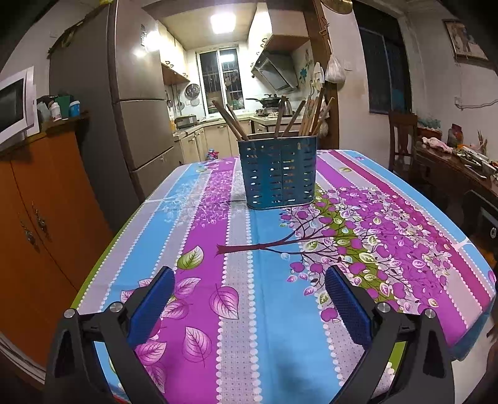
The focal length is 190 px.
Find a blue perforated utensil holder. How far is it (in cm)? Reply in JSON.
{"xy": [280, 174], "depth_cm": 35.1}
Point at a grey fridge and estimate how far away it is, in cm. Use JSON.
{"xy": [124, 103], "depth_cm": 64.4}
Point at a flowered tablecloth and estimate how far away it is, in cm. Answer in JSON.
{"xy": [237, 280], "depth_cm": 24.5}
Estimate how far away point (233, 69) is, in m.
2.856
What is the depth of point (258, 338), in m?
0.170
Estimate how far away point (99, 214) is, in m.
0.759
